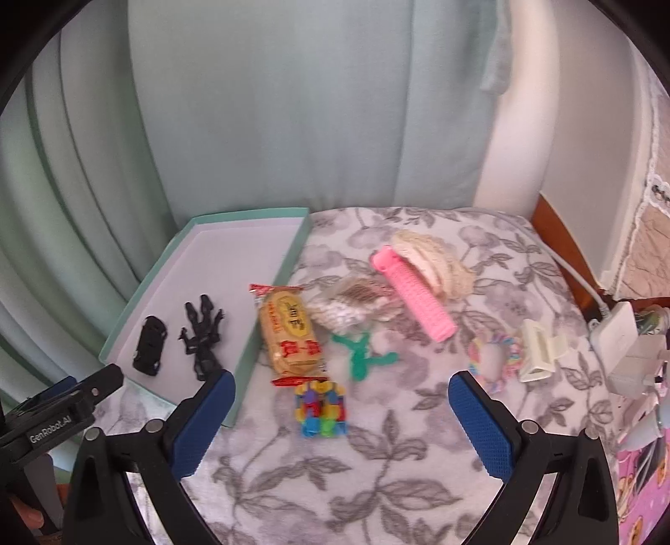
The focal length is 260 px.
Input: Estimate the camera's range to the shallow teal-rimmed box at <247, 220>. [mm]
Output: 379 mm
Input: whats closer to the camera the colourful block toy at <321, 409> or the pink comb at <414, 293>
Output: The colourful block toy
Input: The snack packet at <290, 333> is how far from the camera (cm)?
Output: 21.0 cm
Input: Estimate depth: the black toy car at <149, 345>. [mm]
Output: 237 mm
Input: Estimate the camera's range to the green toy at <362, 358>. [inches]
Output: 8.7 in
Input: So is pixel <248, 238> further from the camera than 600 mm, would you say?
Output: No
